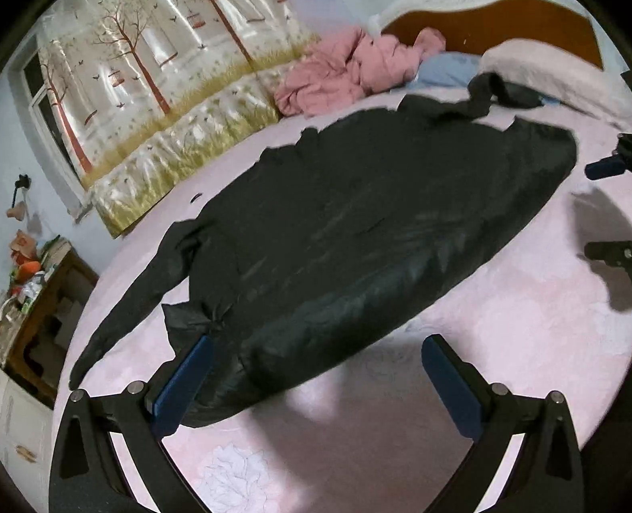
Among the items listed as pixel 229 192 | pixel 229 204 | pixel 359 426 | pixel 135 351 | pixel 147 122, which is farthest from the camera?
pixel 147 122

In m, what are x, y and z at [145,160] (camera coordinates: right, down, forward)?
(-0.867, -0.496, 0.969)

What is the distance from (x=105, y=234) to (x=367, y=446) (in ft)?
5.367

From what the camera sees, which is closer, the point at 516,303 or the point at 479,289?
the point at 516,303

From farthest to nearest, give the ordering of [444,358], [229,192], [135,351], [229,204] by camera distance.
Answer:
[229,192] > [229,204] > [135,351] > [444,358]

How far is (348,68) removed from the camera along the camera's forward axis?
2.714 feet

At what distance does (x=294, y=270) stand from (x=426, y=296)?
0.119 meters

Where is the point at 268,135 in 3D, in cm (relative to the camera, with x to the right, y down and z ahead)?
(-20.9, -53.4, 97.8)

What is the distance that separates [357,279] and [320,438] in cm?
11.7

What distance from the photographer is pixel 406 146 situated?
352 millimetres

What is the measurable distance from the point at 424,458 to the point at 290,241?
238mm

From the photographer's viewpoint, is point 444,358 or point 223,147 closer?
point 444,358

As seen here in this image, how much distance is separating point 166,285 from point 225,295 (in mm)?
189

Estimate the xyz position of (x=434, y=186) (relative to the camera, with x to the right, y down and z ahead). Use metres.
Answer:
(0.124, -0.074, 0.232)

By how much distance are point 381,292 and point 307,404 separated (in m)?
0.098

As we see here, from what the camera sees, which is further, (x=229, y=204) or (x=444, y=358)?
(x=229, y=204)

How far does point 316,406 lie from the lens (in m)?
0.152

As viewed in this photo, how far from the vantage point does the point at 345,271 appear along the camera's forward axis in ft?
0.631

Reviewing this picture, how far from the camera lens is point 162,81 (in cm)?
82.7

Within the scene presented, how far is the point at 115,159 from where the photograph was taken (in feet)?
2.809

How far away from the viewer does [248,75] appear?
37.39 inches

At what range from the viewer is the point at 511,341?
0.117 meters

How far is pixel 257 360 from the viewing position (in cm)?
16.4
